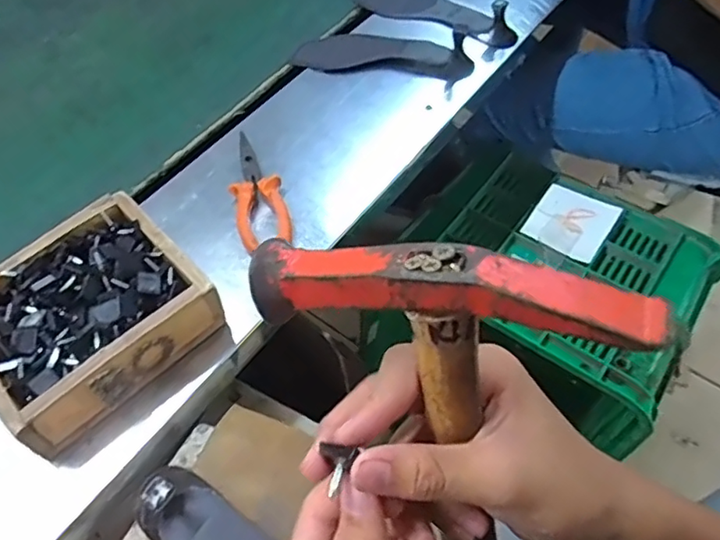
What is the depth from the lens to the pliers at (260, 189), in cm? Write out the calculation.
Edges: (243, 131), (250, 253)
Physical size parallel to the image plane ≈ 12.7 cm
Size in pixels = √((250 - 243)² + (253 - 131)²) = 122 px
Focal length ≈ 580 px
Distance = focal length · physical size / size in pixels = 580 · 12.7 / 122 = 60.4 cm
